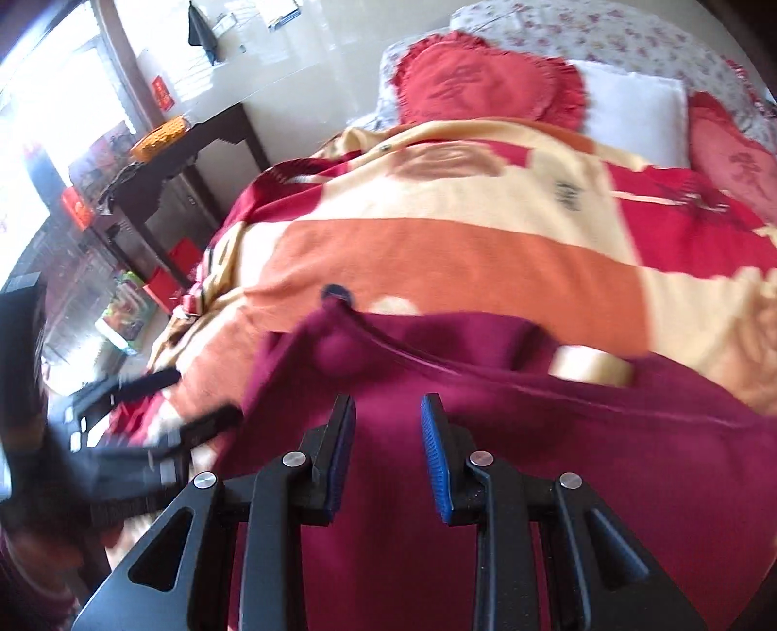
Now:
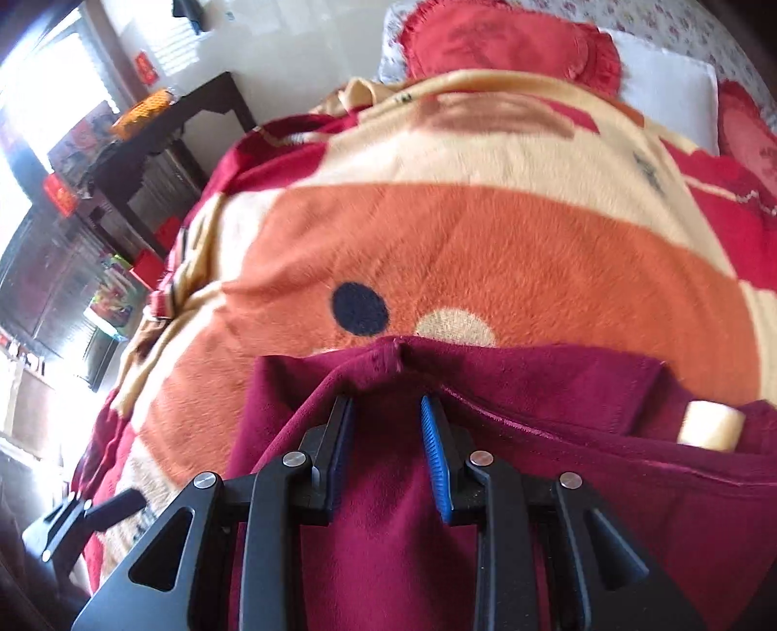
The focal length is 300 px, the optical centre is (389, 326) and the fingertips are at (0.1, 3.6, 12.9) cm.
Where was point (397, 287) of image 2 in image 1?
[361, 285]
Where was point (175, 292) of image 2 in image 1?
[204, 296]
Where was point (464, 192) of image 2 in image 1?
[409, 222]
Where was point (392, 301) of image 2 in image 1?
[358, 294]
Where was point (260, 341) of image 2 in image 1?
[270, 326]
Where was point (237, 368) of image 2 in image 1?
[253, 346]
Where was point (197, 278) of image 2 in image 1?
[223, 286]
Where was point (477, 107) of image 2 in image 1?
[433, 156]
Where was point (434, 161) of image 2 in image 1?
[395, 201]
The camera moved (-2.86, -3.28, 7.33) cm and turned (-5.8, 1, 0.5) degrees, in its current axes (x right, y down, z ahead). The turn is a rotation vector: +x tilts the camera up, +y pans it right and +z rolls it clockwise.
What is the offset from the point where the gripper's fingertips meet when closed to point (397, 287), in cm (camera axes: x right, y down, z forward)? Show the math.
Match in image 1: (361, 285)
Lens distortion: small
Corrected for the turn = (361, 285) rotated by (5.8, -1, -0.5) degrees = (355, 254)
Disparity in x = 355 - 397 = -42 px
Pixels from centre = 355 - 389 = -34 px
Depth = (focal length * move right - pixels from centre * move ahead) / disparity = (300 * (-2.86) - (-34) * 7.33) / (-42) = (-858 - (-249.22)) / (-42) = -608.78 / (-42) = 14.5 cm
Right of the camera = (x - centre x) * depth / focal length = (397 - 389) * 14.5 / 300 = 0.4 cm
Down from the camera = (y - centre y) * depth / focal length = (287 - 326) * 14.5 / 300 = -1.9 cm
Offset = (right, down, depth) - fingertips = (0.4, -1.9, 14.5) - (0.1, 3.6, 12.9) = (0.3, -5.5, 1.6) cm
Between the fingers? no
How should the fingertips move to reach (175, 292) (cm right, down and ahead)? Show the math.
Match in image 1: (204, 296)
Lens distortion: large, but it mostly cancels out here
Corrected for the turn = (204, 296) rotated by (5.8, -1, -0.5) degrees = (193, 266)
Disparity in y = 266 - 292 = -26 px
Pixels from centre = 266 - 326 = -60 px
Depth = (focal length * move down - pixels from centre * move ahead) / disparity = (300 * (-3.28) - (-60) * 7.33) / (-26) = (-984 - (-439.8)) / (-26) = -544.2 / (-26) = 20.9 cm
Right of the camera: about -18.5 cm
Down from the camera: about -2.9 cm
Offset = (right, down, depth) - fingertips = (-18.5, -2.9, 20.9) - (0.1, 3.6, 12.9) = (-18.6, -6.5, 8.0) cm
Between the fingers? no
